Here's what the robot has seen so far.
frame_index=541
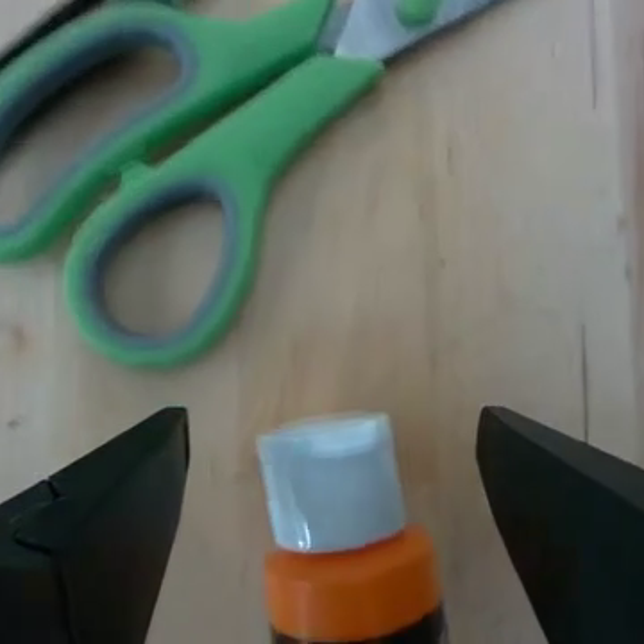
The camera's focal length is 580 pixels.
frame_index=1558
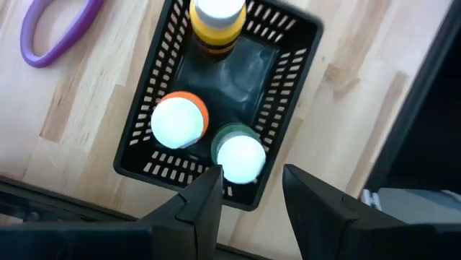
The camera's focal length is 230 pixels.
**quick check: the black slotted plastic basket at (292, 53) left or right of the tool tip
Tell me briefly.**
Right.

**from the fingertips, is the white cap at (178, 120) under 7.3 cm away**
Yes

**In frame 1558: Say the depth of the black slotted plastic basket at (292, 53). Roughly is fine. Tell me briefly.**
Roughly 19 cm.

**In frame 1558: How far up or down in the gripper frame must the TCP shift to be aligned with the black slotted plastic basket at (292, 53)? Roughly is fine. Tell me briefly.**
Roughly 5 cm up.

